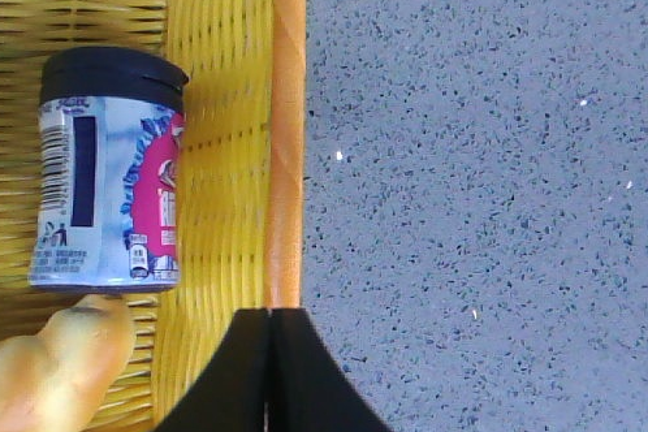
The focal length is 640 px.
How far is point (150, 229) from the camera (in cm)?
20.7
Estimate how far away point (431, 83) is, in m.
0.29
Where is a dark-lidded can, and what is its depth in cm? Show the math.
Location: (111, 117)
Edge pixels: (103, 290), (113, 47)
Size in pixels = √((113 - 103)² + (290 - 47)²) = 243 px
Actual size ≈ 7.9 cm
Distance from the camera = focal length × actual size / size in pixels = 640 × 7.9 / 243 = 20.8 cm
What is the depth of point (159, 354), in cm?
24.4
